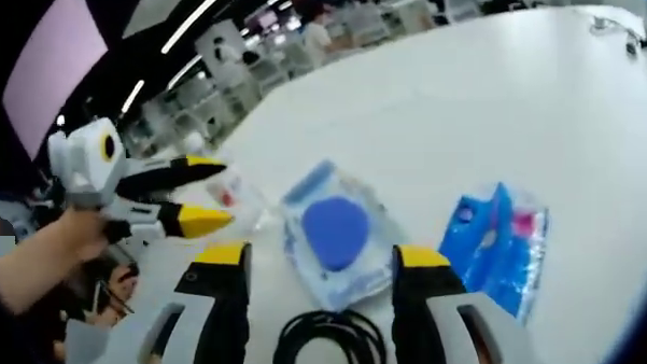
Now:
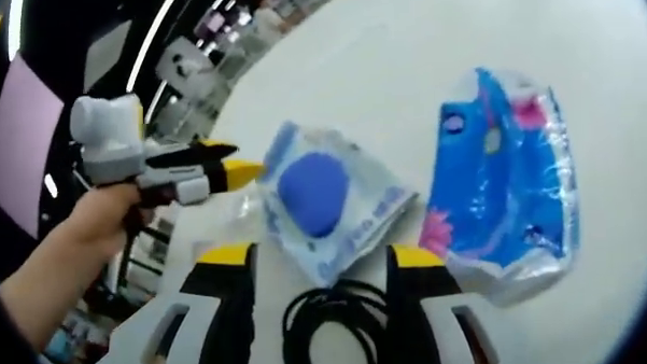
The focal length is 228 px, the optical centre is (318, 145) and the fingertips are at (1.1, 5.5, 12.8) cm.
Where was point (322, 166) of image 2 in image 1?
[348, 212]
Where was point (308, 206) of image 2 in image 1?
[327, 241]
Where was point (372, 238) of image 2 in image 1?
[380, 284]
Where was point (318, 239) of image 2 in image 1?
[331, 272]
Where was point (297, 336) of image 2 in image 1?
[288, 342]
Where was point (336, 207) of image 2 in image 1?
[353, 250]
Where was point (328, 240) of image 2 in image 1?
[341, 275]
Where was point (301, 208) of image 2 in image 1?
[321, 241]
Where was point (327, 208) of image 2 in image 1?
[345, 249]
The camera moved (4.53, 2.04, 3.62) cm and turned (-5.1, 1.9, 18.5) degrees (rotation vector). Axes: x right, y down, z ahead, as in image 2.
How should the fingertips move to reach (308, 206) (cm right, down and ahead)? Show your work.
In image 1: (327, 241)
Lens distortion: too large to triangulate
Estimated depth ≈ 21.8 cm
Right of the camera ≈ -0.9 cm
Down from the camera ≈ 6.0 cm
Offset = (right, down, depth) - fingertips = (-0.9, 6.0, 21.8) - (1.1, 5.5, 12.8) = (-2.0, 0.5, 9.0) cm
Between the fingers? no
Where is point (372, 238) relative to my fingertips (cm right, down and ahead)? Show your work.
In image 1: (380, 284)
Lens distortion: too large to triangulate
Estimated depth ≈ 14.5 cm
Right of the camera ≈ 3.8 cm
Down from the camera ≈ 6.4 cm
Offset = (right, down, depth) - fingertips = (3.8, 6.4, 14.5) - (1.1, 5.5, 12.8) = (2.7, 0.9, 1.7) cm
Between the fingers? no
